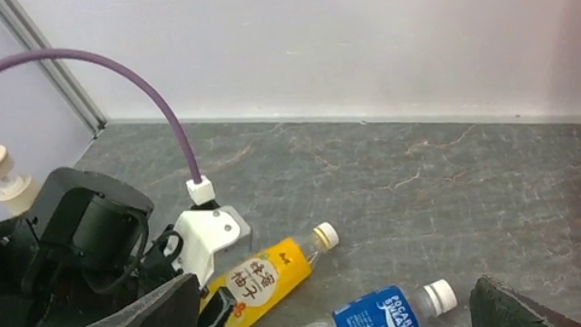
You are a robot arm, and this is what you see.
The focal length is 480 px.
If the frame were rotated by two half-turns, where would the yellow juice bottle at (263,280) sit relative to the cap at (441,292), left or right?
(1) right (2) left
2
Pick the item nearer the photo's left edge: the cap at (441,292) or the yellow juice bottle at (263,280)?
(1) the cap (2) the yellow juice bottle
2
